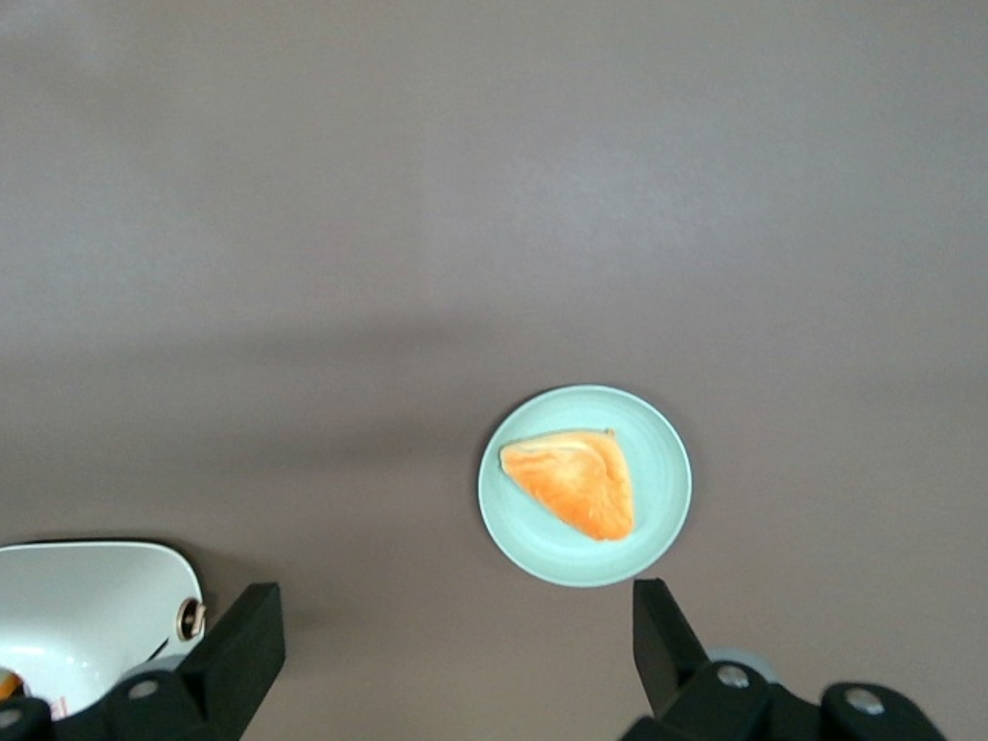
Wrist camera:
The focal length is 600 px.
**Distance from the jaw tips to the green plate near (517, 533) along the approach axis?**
about 16 inches

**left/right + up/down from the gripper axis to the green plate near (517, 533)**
right 1 inch, down 6 inches

